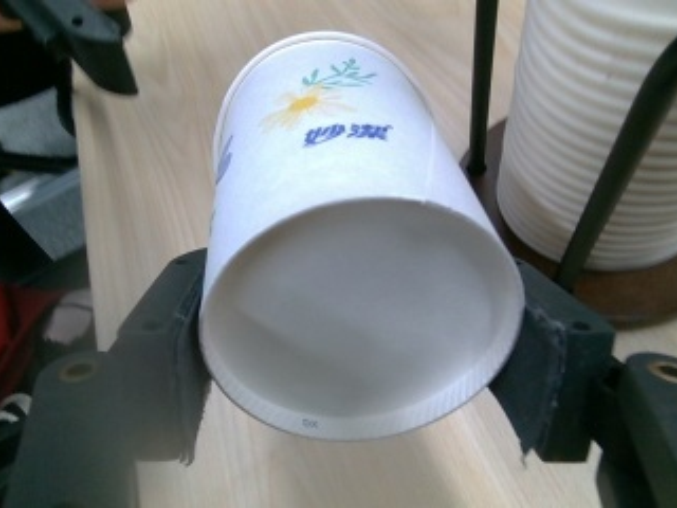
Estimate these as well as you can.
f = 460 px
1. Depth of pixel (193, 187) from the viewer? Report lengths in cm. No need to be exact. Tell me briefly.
26 cm from the camera.
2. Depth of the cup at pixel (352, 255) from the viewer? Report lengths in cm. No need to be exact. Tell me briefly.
6 cm from the camera.
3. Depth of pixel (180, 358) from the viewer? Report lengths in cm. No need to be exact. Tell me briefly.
6 cm from the camera.
